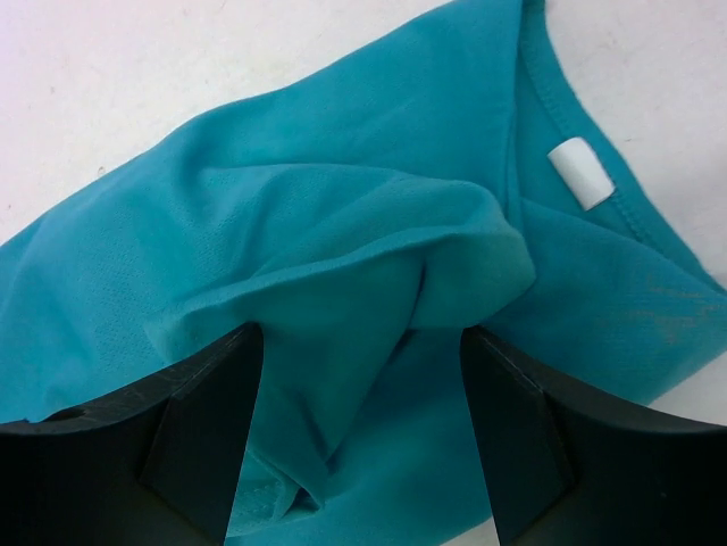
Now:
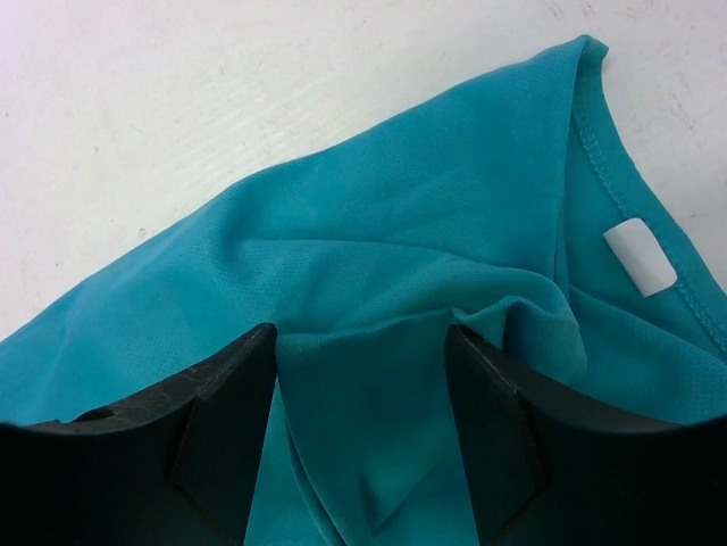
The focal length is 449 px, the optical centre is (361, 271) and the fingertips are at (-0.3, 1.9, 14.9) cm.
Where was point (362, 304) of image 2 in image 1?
[318, 222]
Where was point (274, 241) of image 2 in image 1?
[234, 169]
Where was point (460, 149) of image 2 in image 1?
[417, 78]
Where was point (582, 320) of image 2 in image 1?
[529, 228]
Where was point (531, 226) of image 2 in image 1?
[482, 145]
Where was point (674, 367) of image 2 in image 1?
[611, 263]
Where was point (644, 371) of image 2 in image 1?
[587, 268]
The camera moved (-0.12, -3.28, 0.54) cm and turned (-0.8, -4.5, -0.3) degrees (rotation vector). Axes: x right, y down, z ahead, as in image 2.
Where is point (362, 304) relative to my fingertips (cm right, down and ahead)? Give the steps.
Same point in image 1: (318, 222)
Lens distortion: small
With the camera's turn undone = (318, 222) rotated by (0.8, 4.5, 0.3) degrees = (354, 216)
Parallax in y = 216 − 304 = -88 px
Pixels from centre = 216 − 271 = -55 px
Depth = (focal length × move down − pixels from centre × move ahead) / parallax = (449 × (-3.28) − (-55) × 0.54) / (-88) = (-1472.72 − (-29.7)) / (-88) = -1443.02 / (-88) = 16.4 cm
Right of the camera = (x − centre x) × depth / focal length = (362 − 361) × 16.4 / 449 = 0.0 cm
Down from the camera = (y − centre y) × depth / focal length = (304 − 271) × 16.4 / 449 = 1.2 cm
Offset = (right, down, depth) − fingertips = (0.0, 1.2, 16.4) − (-0.3, 1.9, 14.9) = (0.3, -0.7, 1.5) cm
Between the fingers? maybe
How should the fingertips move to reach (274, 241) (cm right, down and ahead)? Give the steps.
Same point in image 1: (234, 169)
Lens distortion: small
With the camera's turn undone = (234, 169) rotated by (0.8, 4.5, 0.3) degrees = (272, 164)
Parallax in y = 164 − 241 = -77 px
Pixels from centre = 164 − 271 = -107 px
Depth = (focal length × move down − pixels from centre × move ahead) / parallax = (449 × (-3.28) − (-107) × 0.54) / (-77) = (-1472.72 − (-57.78)) / (-77) = -1414.94 / (-77) = 18.4 cm
Right of the camera = (x − centre x) × depth / focal length = (274 − 361) × 18.4 / 449 = -3.6 cm
Down from the camera = (y − centre y) × depth / focal length = (241 − 271) × 18.4 / 449 = -1.2 cm
Offset = (right, down, depth) − fingertips = (-3.6, -1.2, 18.4) − (-0.3, 1.9, 14.9) = (-3.3, -3.1, 3.5) cm
Between the fingers? no
